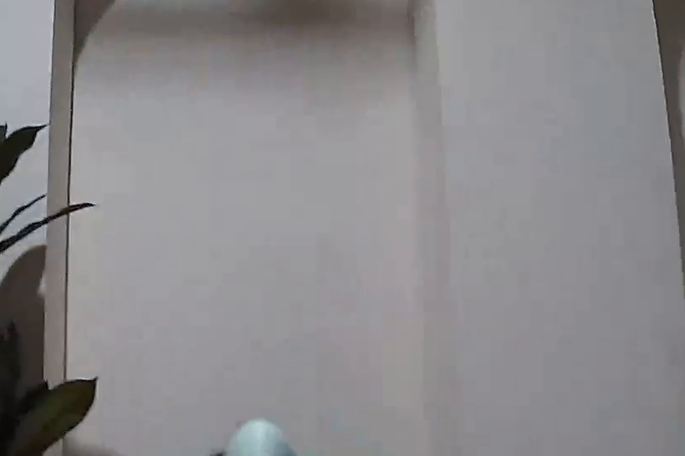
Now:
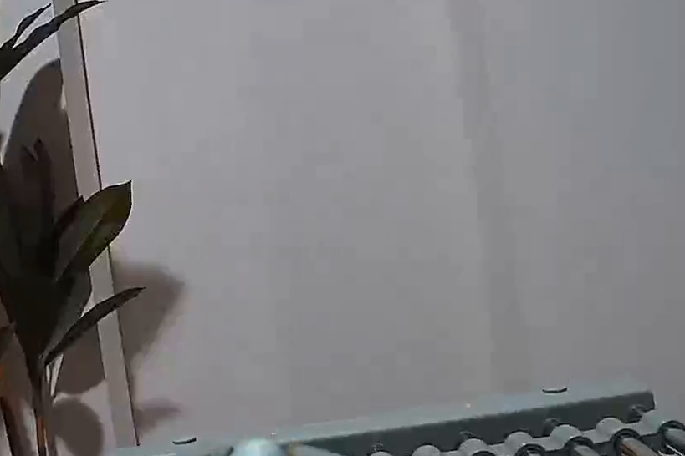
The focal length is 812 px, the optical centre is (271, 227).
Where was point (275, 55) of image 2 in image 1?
[251, 261]
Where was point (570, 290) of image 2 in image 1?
out of view
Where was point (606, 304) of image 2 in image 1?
out of view
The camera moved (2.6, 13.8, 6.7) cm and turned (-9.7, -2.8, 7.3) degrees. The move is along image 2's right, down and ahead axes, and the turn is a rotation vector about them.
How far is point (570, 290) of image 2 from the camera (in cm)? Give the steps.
Same point in image 1: out of view, so can't triangulate
Depth by eye ≈ 153.8 cm
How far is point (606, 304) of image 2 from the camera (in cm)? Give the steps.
Same point in image 1: out of view, so can't triangulate
Depth by eye ≈ 153.8 cm
